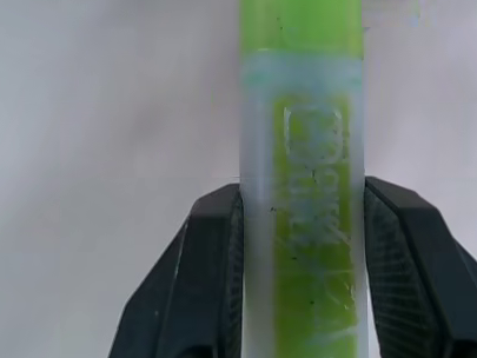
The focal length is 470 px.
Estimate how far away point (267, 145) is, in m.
0.09
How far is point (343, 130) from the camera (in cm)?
9.1
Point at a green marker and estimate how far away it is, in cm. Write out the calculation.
Pixel: (303, 150)
Endpoints: (240, 166), (363, 164)
Size in pixels = sqrt((363 - 240)^2 + (166 - 164)^2) = 123 px
Physical size: about 2.4 cm
Distance from the camera = focal length * physical size / size in pixels = 470 * 2.4 / 123 = 9.2 cm
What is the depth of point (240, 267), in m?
0.08
